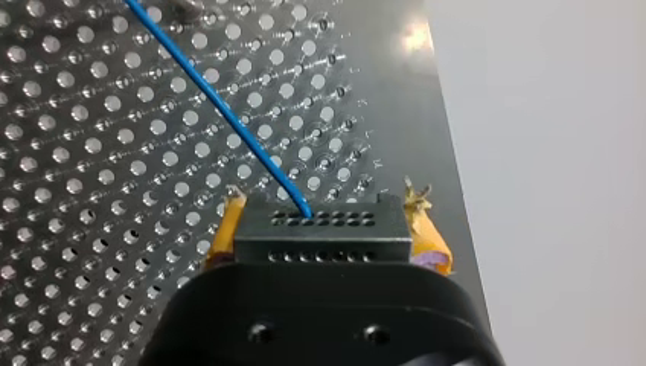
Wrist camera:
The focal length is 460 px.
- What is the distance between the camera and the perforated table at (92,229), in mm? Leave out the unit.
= 299
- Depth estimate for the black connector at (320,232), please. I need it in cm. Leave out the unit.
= 10.7
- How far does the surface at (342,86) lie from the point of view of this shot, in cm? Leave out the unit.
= 30.6
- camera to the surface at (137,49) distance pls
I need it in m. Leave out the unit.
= 0.289
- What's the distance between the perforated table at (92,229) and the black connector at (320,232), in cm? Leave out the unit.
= 24.4
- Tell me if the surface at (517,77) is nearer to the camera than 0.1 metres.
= No.
